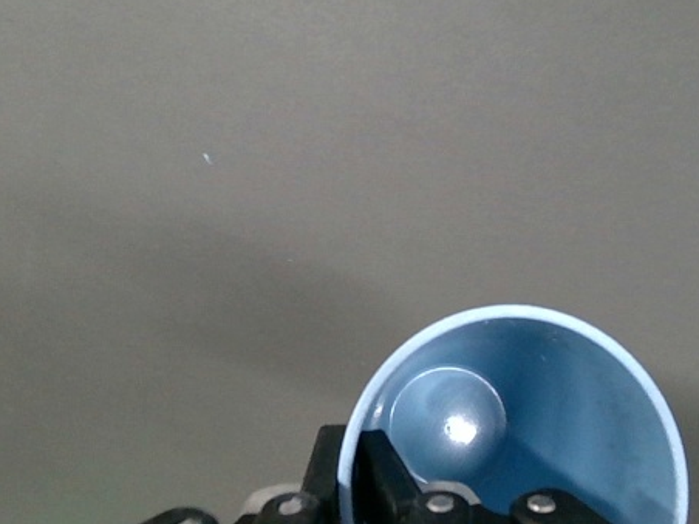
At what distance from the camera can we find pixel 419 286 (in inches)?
15.27

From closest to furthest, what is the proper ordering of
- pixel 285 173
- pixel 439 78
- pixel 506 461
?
pixel 506 461
pixel 439 78
pixel 285 173

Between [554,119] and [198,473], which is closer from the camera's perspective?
[554,119]

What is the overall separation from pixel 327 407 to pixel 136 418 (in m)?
0.159

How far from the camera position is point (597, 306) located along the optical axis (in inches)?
13.87

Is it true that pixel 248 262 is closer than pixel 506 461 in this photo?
No

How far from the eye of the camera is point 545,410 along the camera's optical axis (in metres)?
0.190

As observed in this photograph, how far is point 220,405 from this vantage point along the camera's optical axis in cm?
45.0

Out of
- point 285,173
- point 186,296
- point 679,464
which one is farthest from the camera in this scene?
point 186,296

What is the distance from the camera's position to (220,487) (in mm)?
461

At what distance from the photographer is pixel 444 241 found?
1.241 ft

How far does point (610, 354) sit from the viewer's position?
0.140 m

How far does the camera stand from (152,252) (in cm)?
45.1

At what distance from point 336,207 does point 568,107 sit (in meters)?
0.158

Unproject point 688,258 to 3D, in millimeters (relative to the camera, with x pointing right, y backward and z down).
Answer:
(197, -332, -2)

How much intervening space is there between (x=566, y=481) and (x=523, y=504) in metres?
0.080

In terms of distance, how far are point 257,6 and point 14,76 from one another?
0.675ft

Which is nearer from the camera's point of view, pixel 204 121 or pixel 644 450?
pixel 644 450

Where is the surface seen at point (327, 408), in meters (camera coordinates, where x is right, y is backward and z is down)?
(-0.015, -0.422, 0.103)

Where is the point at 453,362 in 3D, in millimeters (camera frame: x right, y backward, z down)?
(39, -223, 38)

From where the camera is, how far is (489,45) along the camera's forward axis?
0.353 m

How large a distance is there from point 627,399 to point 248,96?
0.332m

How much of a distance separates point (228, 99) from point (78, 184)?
140 mm
